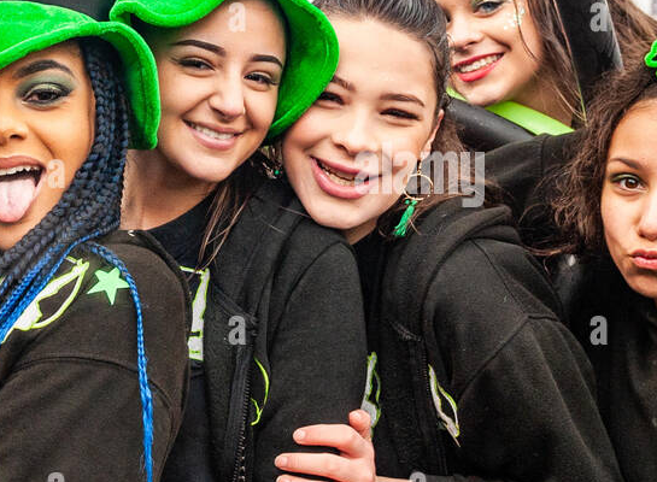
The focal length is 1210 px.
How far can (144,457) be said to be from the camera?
1.75 metres

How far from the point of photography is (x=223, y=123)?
6.60ft

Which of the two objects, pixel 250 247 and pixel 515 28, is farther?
pixel 515 28

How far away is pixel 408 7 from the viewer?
2.21 m

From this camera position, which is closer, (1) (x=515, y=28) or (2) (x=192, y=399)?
(2) (x=192, y=399)

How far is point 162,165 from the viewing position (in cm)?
212

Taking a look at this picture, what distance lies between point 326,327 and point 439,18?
68 cm

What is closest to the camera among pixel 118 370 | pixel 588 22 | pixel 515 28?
pixel 118 370

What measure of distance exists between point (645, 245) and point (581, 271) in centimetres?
29

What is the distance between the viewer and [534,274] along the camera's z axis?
82.2 inches

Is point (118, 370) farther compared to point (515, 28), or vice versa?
point (515, 28)

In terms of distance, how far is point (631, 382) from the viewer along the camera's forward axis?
2.14 m

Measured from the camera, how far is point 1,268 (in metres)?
1.80

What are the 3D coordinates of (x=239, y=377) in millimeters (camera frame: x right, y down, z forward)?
(-140, 216, 1933)

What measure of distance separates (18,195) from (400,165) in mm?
647

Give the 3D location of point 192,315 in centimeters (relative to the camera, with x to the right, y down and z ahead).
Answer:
(-22, 12, 200)

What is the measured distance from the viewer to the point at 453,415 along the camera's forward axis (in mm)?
2045

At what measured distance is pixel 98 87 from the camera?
1.91m

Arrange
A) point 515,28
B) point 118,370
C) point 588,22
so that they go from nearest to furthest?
1. point 118,370
2. point 588,22
3. point 515,28

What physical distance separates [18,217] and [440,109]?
32.2 inches

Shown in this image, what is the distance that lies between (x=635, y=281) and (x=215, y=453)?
76cm

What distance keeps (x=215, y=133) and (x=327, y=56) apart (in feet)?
0.79

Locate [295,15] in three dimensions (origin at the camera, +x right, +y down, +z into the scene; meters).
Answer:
(-0.05, -0.38, 2.05)
